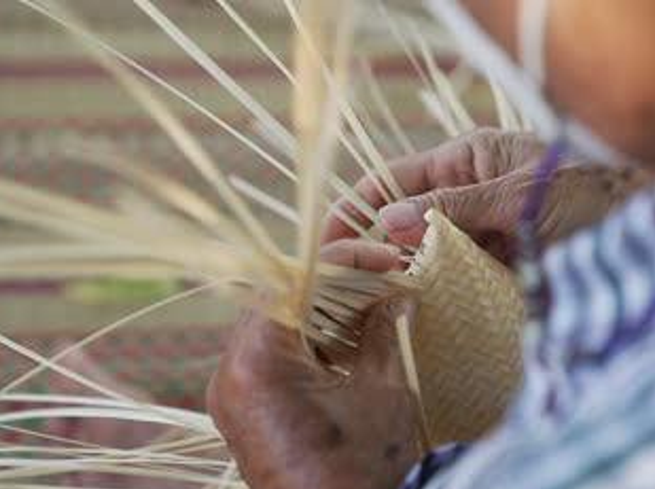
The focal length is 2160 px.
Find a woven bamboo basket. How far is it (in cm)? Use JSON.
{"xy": [465, 333], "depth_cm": 95.5}
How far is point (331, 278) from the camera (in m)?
0.908
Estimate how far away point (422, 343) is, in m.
0.951
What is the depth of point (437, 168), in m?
1.084
